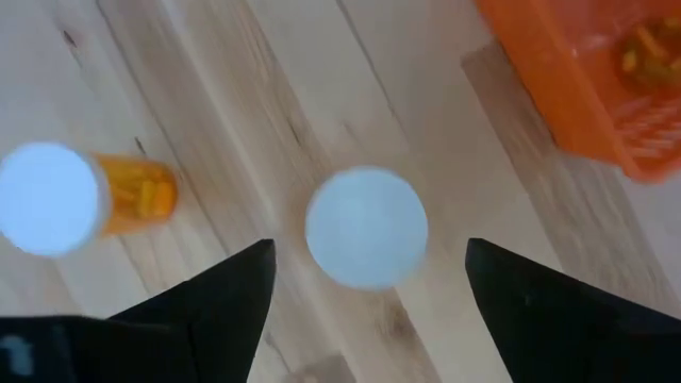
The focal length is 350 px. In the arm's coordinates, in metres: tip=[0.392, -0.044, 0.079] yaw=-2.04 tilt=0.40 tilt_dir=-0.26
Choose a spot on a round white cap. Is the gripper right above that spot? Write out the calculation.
Round white cap: at (367, 221)
Where the gripper would land: (374, 248)
Gap right in the image ~ -0.003 m
Gap up in the image ~ 0.010 m
Image right, in the arm's axes = (cos(yaw), sin(yaw)) = (cos(-2.04), sin(-2.04)) = (-0.452, -0.892)
Image up, in the arm's axes = (-sin(yaw), cos(yaw)) = (0.892, -0.452)
Move = gap right * image right + gap up * image up = -0.003 * (-0.452, -0.892) + 0.010 * (0.892, -0.452) = (0.010, -0.002) m
Goal = tip + move = (0.392, -0.044) + (0.010, -0.002) = (0.402, -0.046) m
Length of the move = sqrt(0.010**2 + (-0.002)**2) = 0.010 m
Lined up (within 0.02 m)? 0.010 < 0.02, so yes
